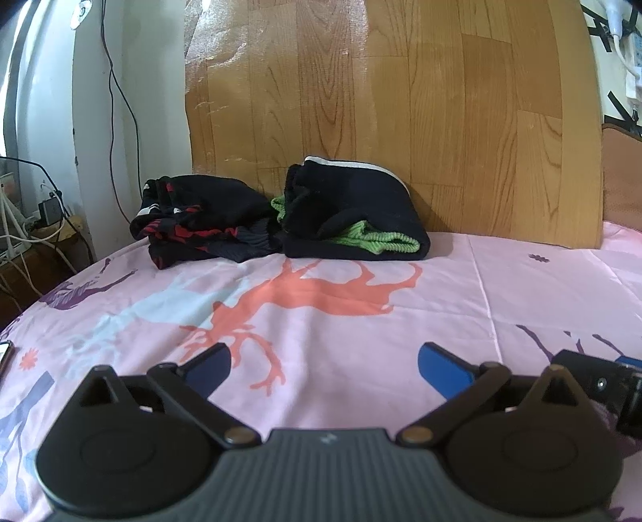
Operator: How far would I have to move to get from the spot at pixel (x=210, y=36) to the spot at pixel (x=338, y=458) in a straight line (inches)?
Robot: I get 25.1 in.
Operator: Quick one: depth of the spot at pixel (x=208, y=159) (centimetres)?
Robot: Estimated at 52.3 cm.
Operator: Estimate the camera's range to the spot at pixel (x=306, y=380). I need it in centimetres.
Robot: About 18.5 cm.
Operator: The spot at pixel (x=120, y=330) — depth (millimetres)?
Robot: The camera is 227 mm from the spot at pixel (x=120, y=330).
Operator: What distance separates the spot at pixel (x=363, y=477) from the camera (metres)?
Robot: It's 0.047 m away.
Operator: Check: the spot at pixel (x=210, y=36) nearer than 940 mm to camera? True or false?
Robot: True.
